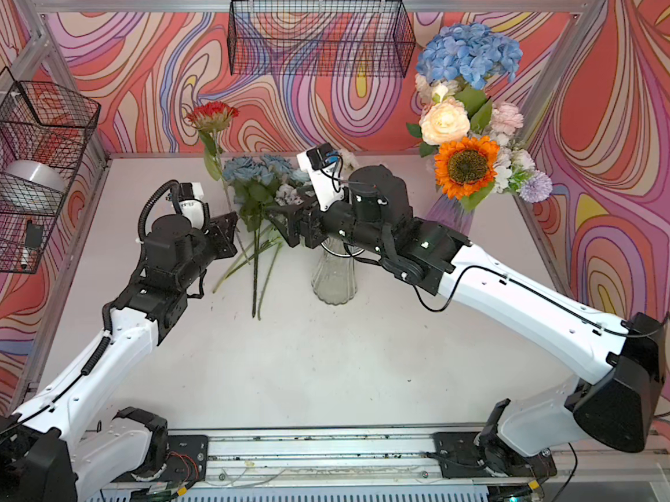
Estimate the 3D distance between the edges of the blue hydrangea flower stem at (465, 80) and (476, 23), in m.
0.122
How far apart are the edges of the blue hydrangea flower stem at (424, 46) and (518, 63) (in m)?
0.170
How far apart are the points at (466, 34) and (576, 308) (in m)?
0.532
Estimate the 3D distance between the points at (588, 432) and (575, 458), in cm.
28.6
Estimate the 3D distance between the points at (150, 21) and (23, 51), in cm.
27.6
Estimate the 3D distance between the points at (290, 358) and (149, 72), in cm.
76.5
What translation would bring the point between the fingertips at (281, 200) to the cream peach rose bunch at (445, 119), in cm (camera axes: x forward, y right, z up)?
1.8, 27.9, 13.8
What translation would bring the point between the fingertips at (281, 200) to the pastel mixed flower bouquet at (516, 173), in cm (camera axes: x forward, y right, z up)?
8.2, 43.5, 4.9
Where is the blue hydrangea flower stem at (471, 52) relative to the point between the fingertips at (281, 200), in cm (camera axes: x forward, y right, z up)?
4.5, 33.6, 26.2
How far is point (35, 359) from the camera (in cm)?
90.4
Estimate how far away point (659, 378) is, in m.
0.445
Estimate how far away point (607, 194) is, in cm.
89.6
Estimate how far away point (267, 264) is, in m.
1.000
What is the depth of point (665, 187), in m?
0.757
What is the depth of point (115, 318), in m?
0.552
